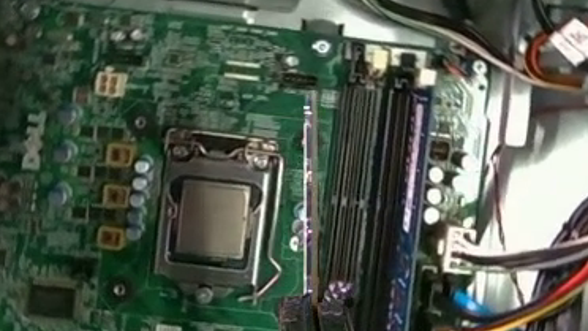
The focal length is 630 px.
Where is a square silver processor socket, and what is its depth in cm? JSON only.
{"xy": [214, 219], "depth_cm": 27.5}
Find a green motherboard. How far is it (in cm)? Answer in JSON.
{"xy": [75, 84], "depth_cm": 28.0}
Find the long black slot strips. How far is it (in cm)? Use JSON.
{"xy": [364, 178], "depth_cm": 27.8}
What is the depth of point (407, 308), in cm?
25.6
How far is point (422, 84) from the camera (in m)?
0.268
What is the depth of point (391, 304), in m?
0.271
